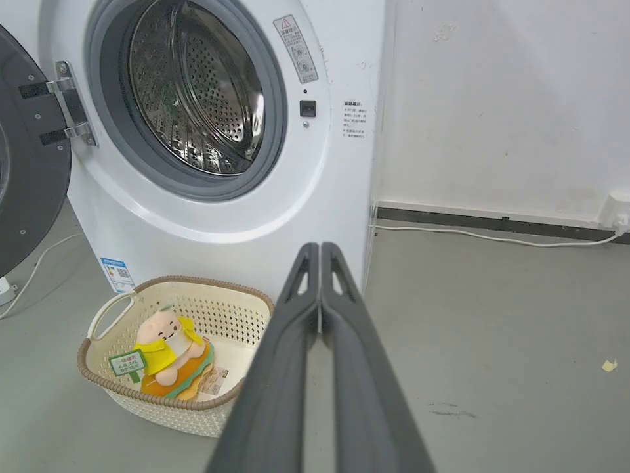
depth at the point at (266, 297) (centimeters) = 58.9
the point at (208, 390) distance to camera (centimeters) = 59.5
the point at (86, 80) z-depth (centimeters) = 50.2
